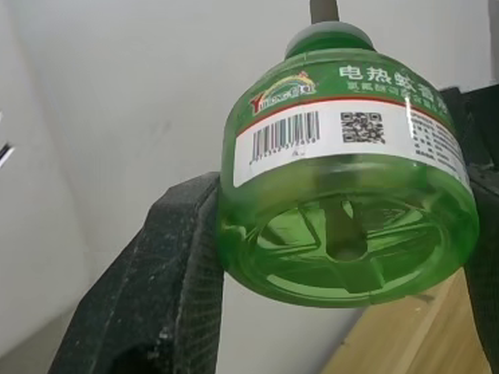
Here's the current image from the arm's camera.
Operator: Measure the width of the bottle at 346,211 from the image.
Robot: I'd estimate 46 mm.
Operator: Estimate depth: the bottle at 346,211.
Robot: Around 77 mm.
